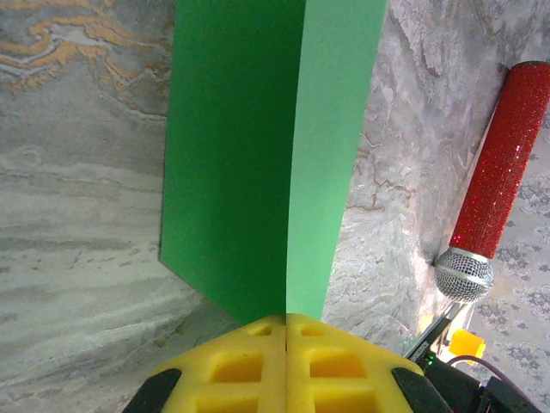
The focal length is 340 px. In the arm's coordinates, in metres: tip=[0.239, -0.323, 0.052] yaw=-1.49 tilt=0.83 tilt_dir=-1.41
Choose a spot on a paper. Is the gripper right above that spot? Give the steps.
Paper: at (250, 155)
Spot straight below the gripper: (201, 279)
Offset right in the picture ~ -0.001 m
Offset up in the picture ~ 0.049 m
Picture right, in the arm's axes = (cos(yaw), sin(yaw)) = (cos(-1.49), sin(-1.49)) = (0.081, -0.997)
Picture up, in the arm's axes = (-sin(yaw), cos(yaw)) = (0.997, 0.081)
Move = offset right * picture right + offset up * picture up = -0.001 * (0.081, -0.997) + 0.049 * (0.997, 0.081) = (0.049, 0.005) m
New position = tip + move = (0.239, -0.323) + (0.049, 0.005) = (0.288, -0.318) m
Distance to move = sqrt(0.049**2 + 0.005**2) = 0.049 m
Lined up (within 0.02 m)? 0.049 >= 0.02, so no
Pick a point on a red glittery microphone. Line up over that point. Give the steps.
Red glittery microphone: at (498, 164)
Spot straight below the gripper: (201, 279)
Offset right in the picture ~ 0.301 m
Offset up in the picture ~ -0.013 m (as if seen from straight overhead; perspective puts the point's pixel above the landing spot)
Picture right, in the arm's axes = (cos(yaw), sin(yaw)) = (cos(-1.49), sin(-1.49)) = (0.081, -0.997)
Picture up, in the arm's axes = (-sin(yaw), cos(yaw)) = (0.997, 0.081)
Move = offset right * picture right + offset up * picture up = 0.301 * (0.081, -0.997) + (-0.013) * (0.997, 0.081) = (0.011, -0.301) m
New position = tip + move = (0.239, -0.323) + (0.011, -0.301) = (0.250, -0.624) m
Distance to move = sqrt(0.011**2 + (-0.301)**2) = 0.301 m
Already lined up (within 0.02 m)? 0.301 >= 0.02, so no
